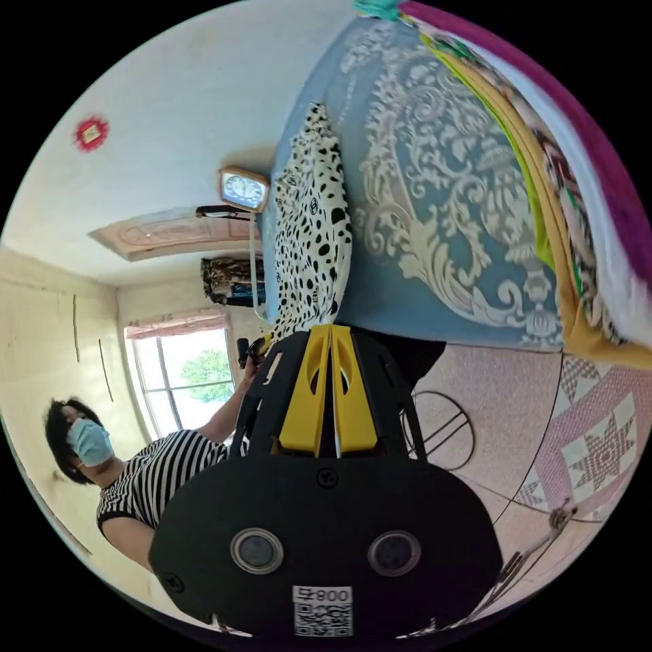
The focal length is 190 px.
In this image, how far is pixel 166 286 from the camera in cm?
233.5

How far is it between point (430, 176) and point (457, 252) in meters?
0.08

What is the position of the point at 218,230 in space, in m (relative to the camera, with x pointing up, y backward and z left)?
(0.964, -1.517, 1.030)

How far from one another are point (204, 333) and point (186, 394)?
120.8 centimetres

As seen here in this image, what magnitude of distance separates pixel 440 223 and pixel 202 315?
3.09m

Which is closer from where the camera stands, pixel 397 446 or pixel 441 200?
pixel 397 446

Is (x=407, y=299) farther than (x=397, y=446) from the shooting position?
Yes

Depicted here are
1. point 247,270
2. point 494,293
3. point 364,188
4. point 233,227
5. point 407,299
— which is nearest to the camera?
point 494,293

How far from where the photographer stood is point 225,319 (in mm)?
2667

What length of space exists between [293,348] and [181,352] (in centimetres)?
355.7

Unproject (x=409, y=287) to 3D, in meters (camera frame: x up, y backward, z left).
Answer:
(0.042, -0.173, -0.082)

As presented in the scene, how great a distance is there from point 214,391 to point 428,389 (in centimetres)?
339.3

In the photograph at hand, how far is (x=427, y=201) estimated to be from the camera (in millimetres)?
135

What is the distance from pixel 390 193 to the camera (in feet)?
0.57

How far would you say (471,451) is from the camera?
481 millimetres

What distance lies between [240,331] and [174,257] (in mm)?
1487

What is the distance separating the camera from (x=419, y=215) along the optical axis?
0.482ft

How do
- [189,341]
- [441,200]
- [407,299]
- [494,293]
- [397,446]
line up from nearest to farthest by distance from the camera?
[397,446] < [494,293] < [441,200] < [407,299] < [189,341]

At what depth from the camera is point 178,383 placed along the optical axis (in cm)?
270.0

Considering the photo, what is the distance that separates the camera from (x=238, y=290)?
222.4 centimetres

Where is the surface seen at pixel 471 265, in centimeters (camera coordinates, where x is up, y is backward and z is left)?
(4.8, -11.2, -10.8)

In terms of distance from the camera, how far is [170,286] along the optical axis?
92.79 inches

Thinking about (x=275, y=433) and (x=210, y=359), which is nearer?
(x=275, y=433)
